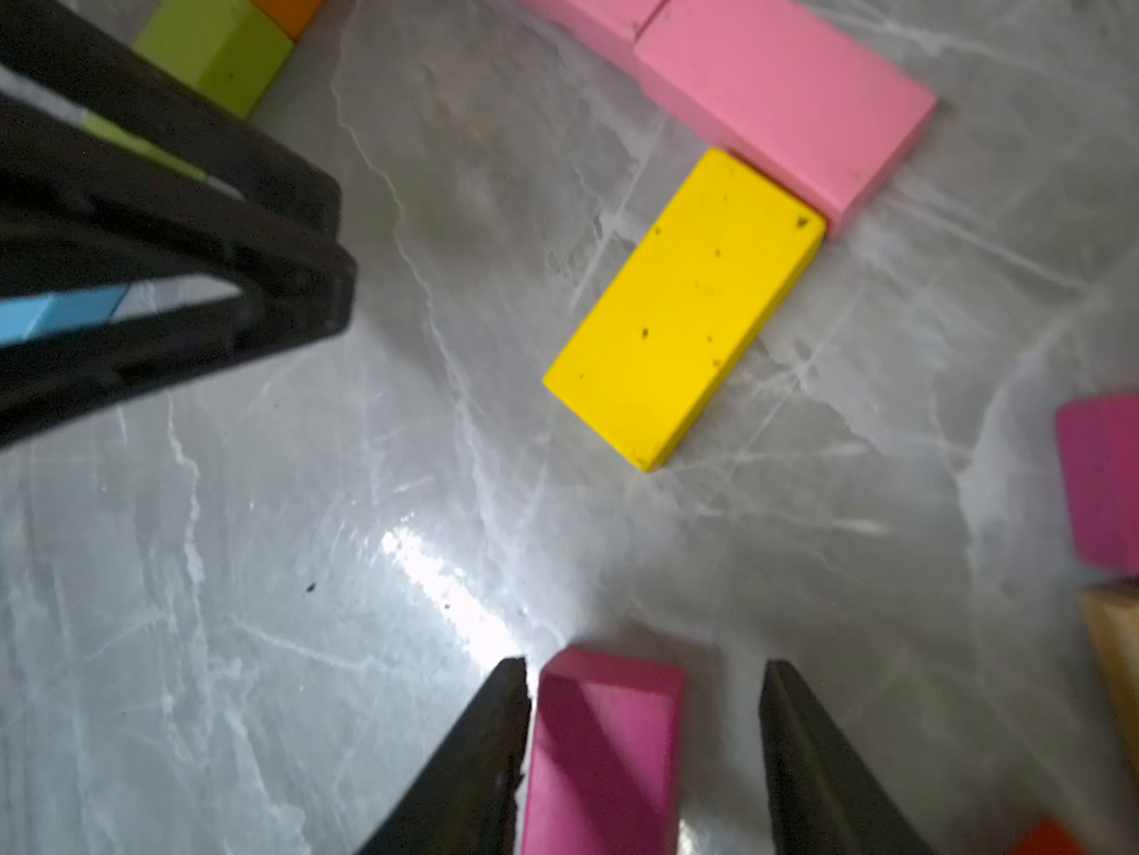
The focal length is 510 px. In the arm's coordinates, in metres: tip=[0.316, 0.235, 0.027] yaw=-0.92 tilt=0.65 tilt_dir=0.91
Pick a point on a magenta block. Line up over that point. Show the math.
Magenta block: at (607, 739)
Going straight down, the gripper lands at: (651, 681)
Gap right in the picture ≈ -0.008 m
Gap up in the picture ≈ -0.009 m
Picture right, in the arm's axes = (cos(yaw), sin(yaw)) = (cos(-0.92), sin(-0.92)) = (0.606, -0.796)
Picture up, in the arm's axes = (-sin(yaw), cos(yaw)) = (0.796, 0.606)
Move = gap right · picture right + gap up · picture up = -0.008 · (0.606, -0.796) + (-0.009) · (0.796, 0.606) = (-0.012, 0.001) m
Goal = tip + move = (0.316, 0.235) + (-0.012, 0.001) = (0.304, 0.236) m
Length of the move = √((-0.012)² + 0.001²) = 0.012 m
Lined up to begin with (within 0.02 m)? 0.012 < 0.02, so yes
